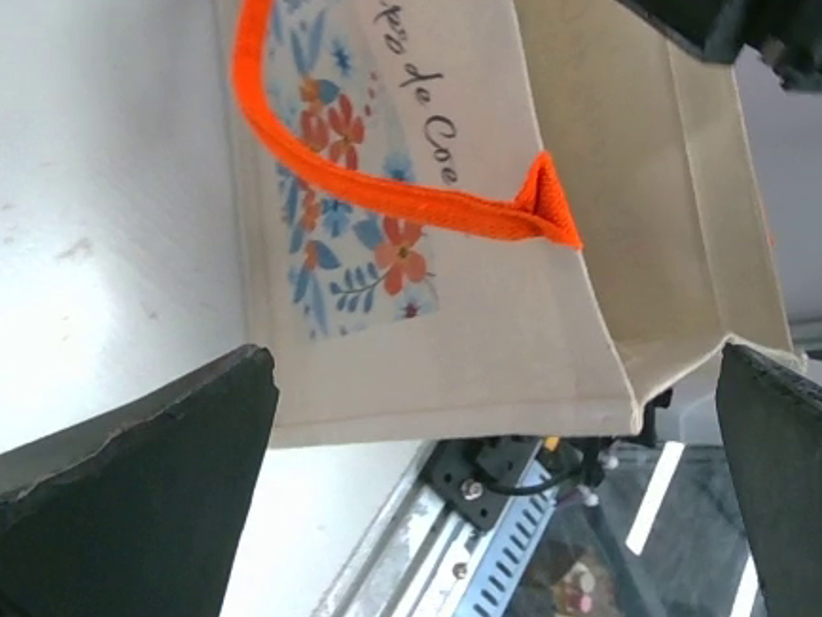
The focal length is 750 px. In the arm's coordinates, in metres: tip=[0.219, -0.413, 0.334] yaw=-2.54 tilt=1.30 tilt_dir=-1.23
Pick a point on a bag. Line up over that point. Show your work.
Bag: pixel (427, 38)
Spot straight below the gripper: (90, 446)
Error right in the picture ≈ 0.050 m
Error up in the picture ≈ 0.155 m
Picture right, in the arm's axes = (cos(yaw), sin(yaw)) = (cos(-2.54), sin(-2.54)) = (-0.824, -0.566)
Picture up, in the arm's axes = (-sin(yaw), cos(yaw)) = (0.566, -0.824)
Move = error right × picture right + error up × picture up = 0.050 × (-0.824, -0.566) + 0.155 × (0.566, -0.824) = (0.047, -0.156) m
Goal = tip + move = (0.219, -0.413) + (0.047, -0.156) = (0.266, -0.569) m
Distance to move = √(0.047² + (-0.156)²) = 0.163 m
Lined up to begin with (within 0.02 m)? 0.163 ≥ 0.02, so no
